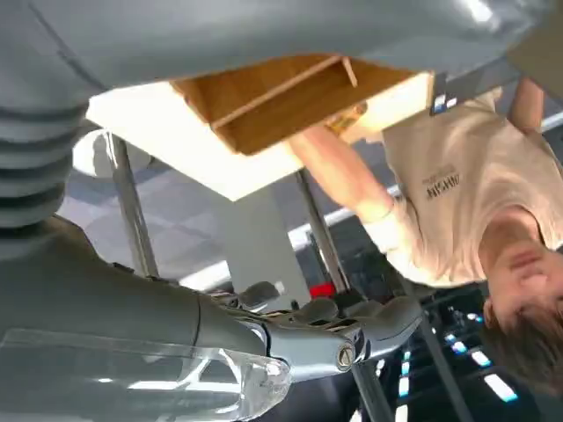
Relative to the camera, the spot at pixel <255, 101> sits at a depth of twenty-five centimetres.
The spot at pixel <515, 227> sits sixty-nine centimetres from the camera.
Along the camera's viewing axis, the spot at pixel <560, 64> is twenty-seven centimetres out.
